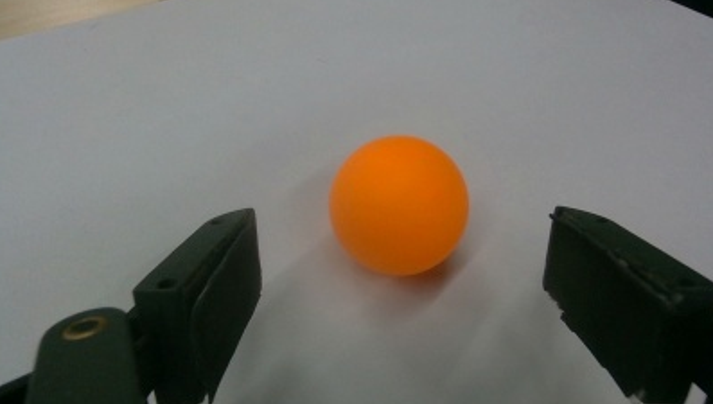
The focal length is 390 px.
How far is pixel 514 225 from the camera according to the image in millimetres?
136

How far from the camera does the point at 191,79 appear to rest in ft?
0.552

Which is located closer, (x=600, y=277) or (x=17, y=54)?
(x=600, y=277)

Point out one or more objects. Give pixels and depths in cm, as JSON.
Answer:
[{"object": "orange ball", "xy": [397, 205], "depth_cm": 9.7}]

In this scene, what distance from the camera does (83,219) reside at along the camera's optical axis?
0.124m

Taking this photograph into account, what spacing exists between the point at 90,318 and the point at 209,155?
0.091m

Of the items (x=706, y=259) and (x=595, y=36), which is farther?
(x=595, y=36)

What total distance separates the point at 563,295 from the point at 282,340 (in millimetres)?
72

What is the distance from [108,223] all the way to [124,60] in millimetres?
86

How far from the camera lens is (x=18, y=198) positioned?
0.127 metres

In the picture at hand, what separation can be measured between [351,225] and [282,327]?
0.035 meters

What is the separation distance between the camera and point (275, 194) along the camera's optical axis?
136 mm

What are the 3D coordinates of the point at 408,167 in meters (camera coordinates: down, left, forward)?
(-0.009, -0.013, 0.098)

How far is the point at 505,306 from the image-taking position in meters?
0.118

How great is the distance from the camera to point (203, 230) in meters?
0.082

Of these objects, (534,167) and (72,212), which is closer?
(72,212)

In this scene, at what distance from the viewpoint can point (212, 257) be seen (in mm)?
72

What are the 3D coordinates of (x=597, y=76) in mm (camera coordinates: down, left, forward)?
(-65, -124, 198)
